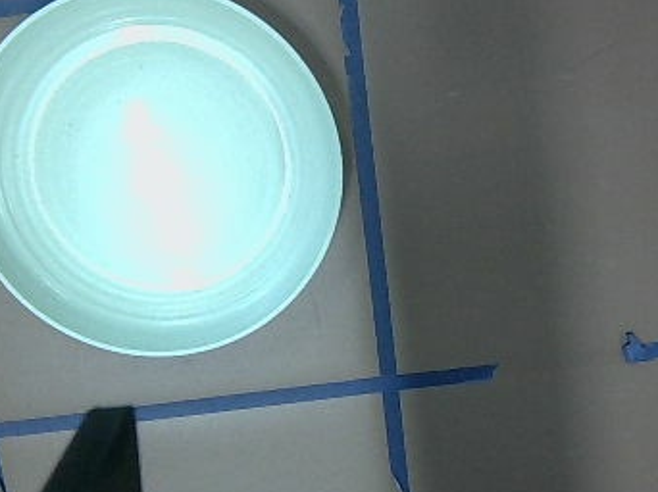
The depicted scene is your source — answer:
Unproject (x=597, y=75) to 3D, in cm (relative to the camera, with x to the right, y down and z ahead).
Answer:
(14.3, -9.1, 47.5)

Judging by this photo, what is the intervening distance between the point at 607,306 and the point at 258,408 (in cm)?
20.9

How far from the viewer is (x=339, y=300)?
20.14 inches

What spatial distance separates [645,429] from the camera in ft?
1.767

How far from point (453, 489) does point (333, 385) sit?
100 mm

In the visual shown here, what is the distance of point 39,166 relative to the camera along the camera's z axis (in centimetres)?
47.7

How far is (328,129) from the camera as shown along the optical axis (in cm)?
46.3

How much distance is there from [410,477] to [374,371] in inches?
2.88

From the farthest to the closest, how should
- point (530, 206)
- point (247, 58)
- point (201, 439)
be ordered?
point (201, 439) → point (530, 206) → point (247, 58)

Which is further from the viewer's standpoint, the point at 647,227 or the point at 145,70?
the point at 647,227

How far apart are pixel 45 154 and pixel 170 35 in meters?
0.093

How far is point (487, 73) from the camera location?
1.556 ft

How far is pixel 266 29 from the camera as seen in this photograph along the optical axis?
17.50 inches

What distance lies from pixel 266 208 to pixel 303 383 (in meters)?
0.110

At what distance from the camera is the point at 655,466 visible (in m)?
0.546

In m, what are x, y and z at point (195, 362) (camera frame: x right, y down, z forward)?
(-0.077, 0.067, 0.522)

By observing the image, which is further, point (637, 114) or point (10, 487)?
point (10, 487)

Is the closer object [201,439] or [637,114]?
[637,114]

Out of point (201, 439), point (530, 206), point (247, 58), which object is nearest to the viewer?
point (247, 58)

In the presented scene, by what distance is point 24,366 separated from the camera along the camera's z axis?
1.712 ft

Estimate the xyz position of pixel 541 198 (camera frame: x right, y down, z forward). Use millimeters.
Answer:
(117, -26, 495)

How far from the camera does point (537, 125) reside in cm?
48.3

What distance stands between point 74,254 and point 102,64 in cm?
10.5
